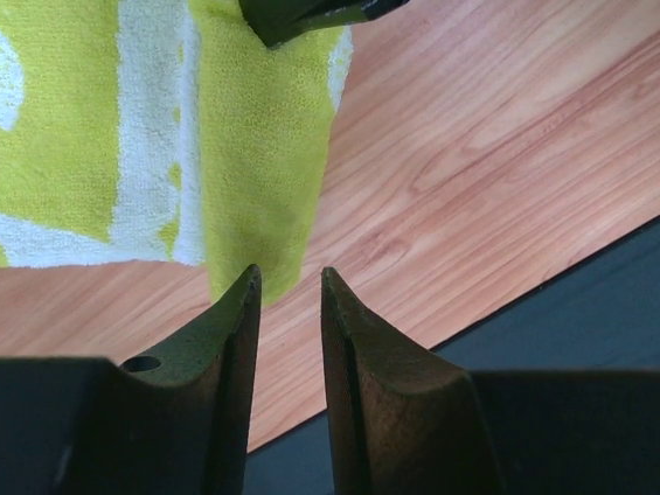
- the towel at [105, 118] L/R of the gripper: Left.
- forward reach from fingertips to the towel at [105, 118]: 44 millimeters.
